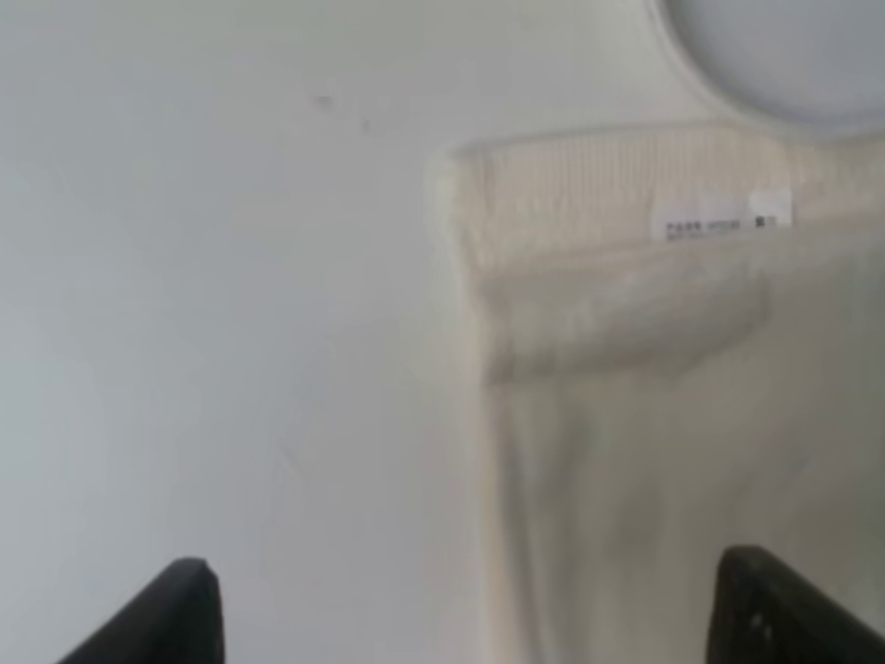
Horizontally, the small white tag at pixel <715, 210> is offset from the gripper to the right.
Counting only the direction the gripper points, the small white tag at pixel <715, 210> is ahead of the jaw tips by 7 centimetres.
